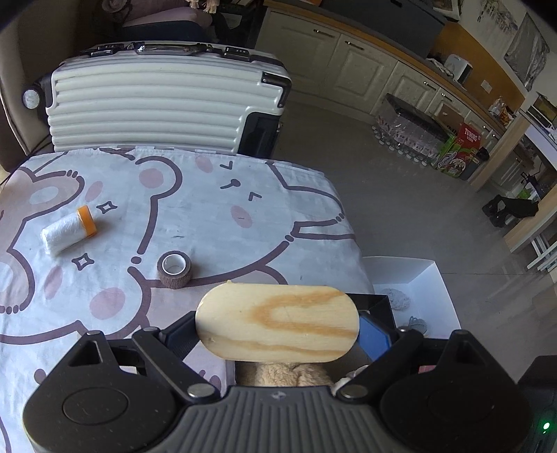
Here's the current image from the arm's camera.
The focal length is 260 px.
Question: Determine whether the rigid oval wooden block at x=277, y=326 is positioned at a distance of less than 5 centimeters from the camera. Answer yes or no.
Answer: No.

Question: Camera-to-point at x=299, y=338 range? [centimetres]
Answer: 12.5 centimeters.

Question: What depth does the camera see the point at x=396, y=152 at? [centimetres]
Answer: 122.8 centimeters.

